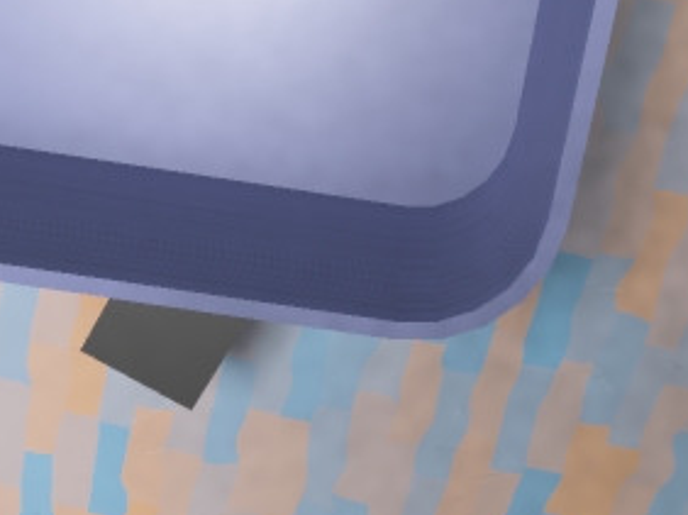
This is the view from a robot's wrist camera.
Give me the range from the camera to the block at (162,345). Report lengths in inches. about 9.3in
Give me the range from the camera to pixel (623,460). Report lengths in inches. about 10.7in
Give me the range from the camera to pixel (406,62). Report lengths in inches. about 9.3in
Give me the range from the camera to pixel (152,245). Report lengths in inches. about 7.9in
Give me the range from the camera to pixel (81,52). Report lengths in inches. about 9.5in
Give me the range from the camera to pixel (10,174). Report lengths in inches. about 9.1in
